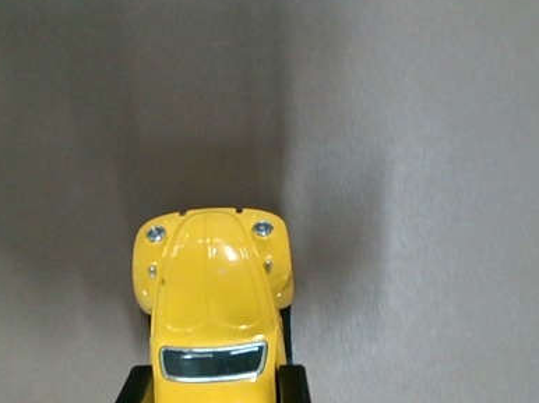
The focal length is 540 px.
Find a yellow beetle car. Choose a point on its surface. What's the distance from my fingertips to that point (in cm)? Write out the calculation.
Where the fingertips would meet: at (219, 391), depth ≈ 16.4 cm
Yellow beetle car: at (212, 375), depth ≈ 13.7 cm
Ahead = object depth - fingertip depth = 13.7 - 16.4 = -2.7 cm
Right of the fingertips ≈ 0.0 cm
Down from the fingertips ≈ -1.4 cm
Straight-line distance = √(ahead² + right² + down²) = √((-2.7)² + 0.0² + (-1.4)²) = 3.0 cm
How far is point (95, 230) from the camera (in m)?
0.17
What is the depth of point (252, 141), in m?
0.16
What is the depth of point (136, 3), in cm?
15.6
